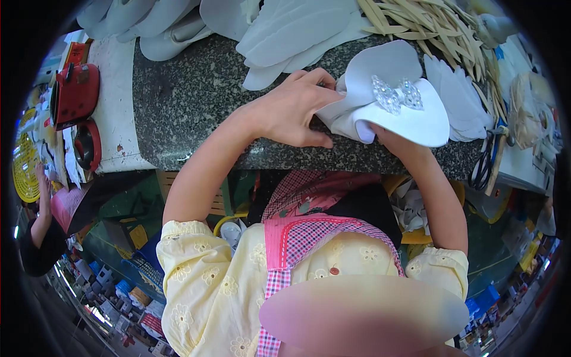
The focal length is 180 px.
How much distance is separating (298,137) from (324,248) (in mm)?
160

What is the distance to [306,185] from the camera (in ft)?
1.325

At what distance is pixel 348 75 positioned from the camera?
11.9 cm

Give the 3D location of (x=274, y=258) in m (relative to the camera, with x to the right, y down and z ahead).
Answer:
(-0.017, 0.081, 0.212)

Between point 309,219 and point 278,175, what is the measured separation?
16.8 centimetres

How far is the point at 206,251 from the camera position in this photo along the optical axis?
0.208 m

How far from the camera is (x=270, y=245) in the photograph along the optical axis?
0.752 feet

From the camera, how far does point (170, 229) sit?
0.212 meters

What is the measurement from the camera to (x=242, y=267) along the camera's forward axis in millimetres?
213

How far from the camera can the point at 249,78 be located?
186 mm

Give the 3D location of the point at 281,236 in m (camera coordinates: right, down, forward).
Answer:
(-0.010, 0.060, 0.243)

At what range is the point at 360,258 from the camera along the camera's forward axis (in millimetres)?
219

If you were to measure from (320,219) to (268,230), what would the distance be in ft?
0.295

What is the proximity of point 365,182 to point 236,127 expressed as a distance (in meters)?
0.331

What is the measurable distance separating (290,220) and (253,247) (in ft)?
0.238

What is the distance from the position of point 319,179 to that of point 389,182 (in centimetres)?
49.9

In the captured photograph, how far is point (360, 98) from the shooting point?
134 mm

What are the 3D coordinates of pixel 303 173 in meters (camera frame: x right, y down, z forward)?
(0.031, -0.042, 0.395)
